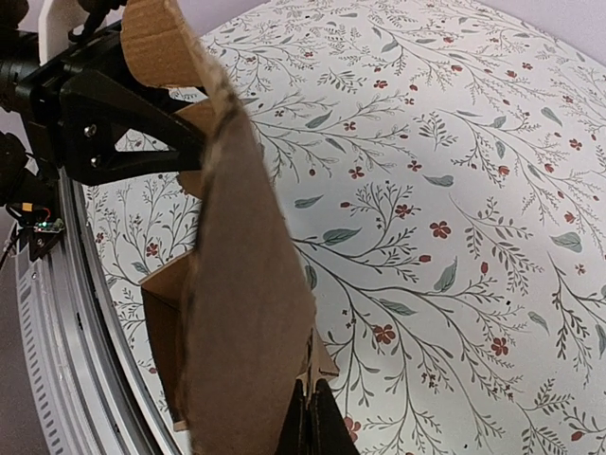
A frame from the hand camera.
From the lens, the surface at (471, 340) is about 7.9 in away.
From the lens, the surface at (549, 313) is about 7.6 in away.
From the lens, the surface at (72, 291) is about 11.9 in away.
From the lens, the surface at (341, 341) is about 8.8 in away.
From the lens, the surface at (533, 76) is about 12.3 in away.
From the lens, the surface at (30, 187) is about 13.6 in away.
